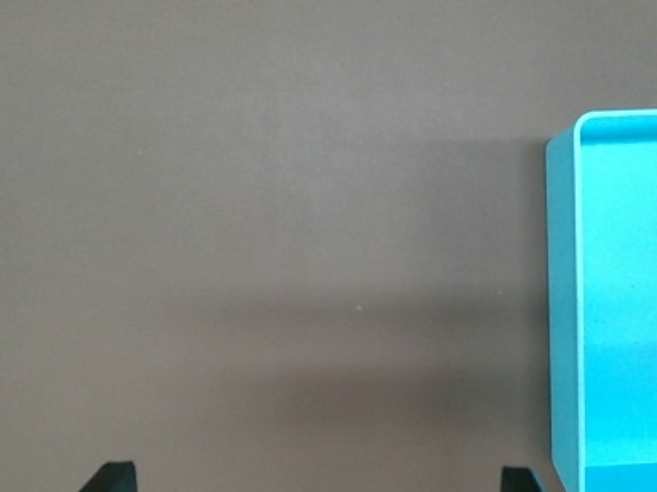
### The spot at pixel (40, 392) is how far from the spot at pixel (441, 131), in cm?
42.8 centimetres

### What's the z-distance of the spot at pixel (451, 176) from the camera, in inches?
Roughly 21.1 inches.

